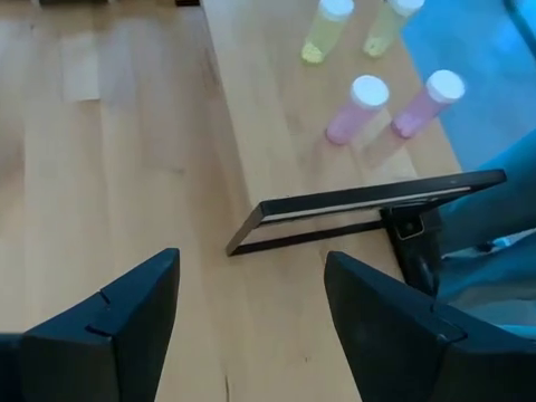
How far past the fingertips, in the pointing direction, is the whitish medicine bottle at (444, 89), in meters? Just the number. 0.190
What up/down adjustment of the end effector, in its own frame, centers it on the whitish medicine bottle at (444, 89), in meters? 0.044 up
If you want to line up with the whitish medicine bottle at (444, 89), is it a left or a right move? right
